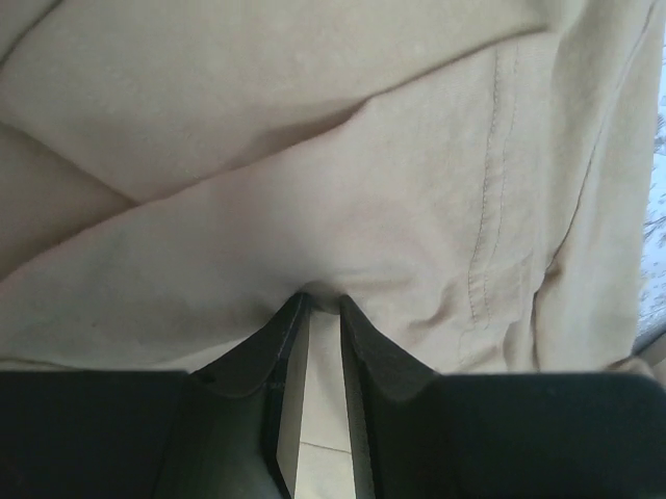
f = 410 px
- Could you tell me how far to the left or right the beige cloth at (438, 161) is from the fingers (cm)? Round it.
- 4 cm right
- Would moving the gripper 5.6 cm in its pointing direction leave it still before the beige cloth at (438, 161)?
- no
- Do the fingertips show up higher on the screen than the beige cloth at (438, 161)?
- no
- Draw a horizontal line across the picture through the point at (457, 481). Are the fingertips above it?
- yes
